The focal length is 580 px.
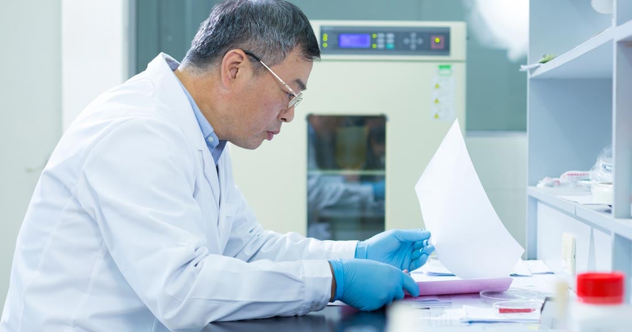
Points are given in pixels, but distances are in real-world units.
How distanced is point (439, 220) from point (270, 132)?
44 centimetres

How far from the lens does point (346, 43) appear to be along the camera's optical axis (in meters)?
2.23

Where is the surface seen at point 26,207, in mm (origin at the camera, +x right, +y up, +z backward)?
(-1267, -180, -2527)

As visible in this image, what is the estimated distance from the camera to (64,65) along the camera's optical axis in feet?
8.34

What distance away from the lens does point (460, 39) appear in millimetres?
2217

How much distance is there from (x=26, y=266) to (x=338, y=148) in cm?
145

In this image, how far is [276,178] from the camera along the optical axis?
2.23 metres

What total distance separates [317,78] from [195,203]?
1305 mm

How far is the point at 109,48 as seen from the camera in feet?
8.41

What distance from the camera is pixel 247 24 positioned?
1.19 m

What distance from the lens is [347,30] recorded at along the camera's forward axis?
2225 millimetres

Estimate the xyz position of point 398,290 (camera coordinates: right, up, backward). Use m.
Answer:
(0.15, -0.22, -1.02)

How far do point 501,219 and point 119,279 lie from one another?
1966mm

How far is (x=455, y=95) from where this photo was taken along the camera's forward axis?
7.27 ft

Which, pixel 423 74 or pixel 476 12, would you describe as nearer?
pixel 423 74

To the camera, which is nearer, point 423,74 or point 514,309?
point 514,309

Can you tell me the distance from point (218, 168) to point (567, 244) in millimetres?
799

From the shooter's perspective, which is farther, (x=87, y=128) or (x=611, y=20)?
(x=611, y=20)

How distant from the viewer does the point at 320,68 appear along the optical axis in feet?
7.30

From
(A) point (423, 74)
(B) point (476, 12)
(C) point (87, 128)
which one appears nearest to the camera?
(C) point (87, 128)

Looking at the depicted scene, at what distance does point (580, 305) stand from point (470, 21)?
7.95ft

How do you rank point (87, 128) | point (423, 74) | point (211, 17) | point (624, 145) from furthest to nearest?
1. point (423, 74)
2. point (211, 17)
3. point (87, 128)
4. point (624, 145)

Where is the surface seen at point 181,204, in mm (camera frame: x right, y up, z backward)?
(-225, -65, -964)
